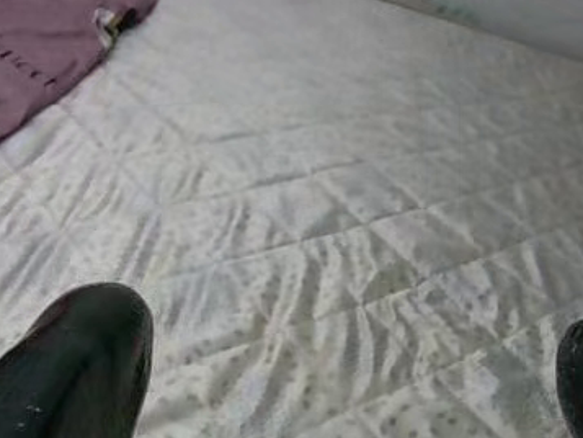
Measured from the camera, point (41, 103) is 73.5 cm away.
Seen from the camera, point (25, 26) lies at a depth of 82.8 cm.
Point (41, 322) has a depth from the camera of 8.7 cm.
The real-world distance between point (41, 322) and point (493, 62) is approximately 119.5 cm.
